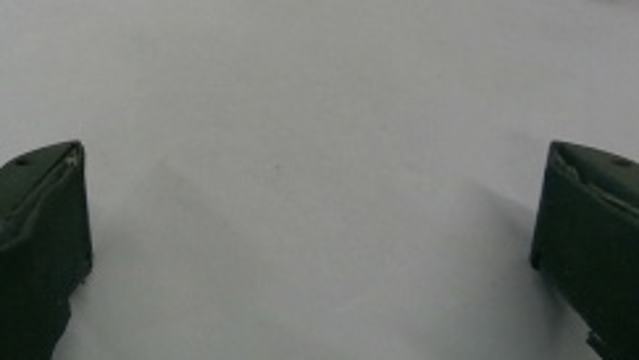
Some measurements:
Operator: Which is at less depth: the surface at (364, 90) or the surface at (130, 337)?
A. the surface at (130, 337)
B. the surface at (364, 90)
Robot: A.
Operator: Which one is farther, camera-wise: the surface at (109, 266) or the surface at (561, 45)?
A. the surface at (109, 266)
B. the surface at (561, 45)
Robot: B.
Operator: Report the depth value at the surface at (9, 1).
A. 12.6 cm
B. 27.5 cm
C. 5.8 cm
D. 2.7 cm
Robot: A.
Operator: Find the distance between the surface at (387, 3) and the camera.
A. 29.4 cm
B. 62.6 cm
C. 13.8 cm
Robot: C.
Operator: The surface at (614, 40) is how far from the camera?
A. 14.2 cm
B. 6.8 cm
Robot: A.
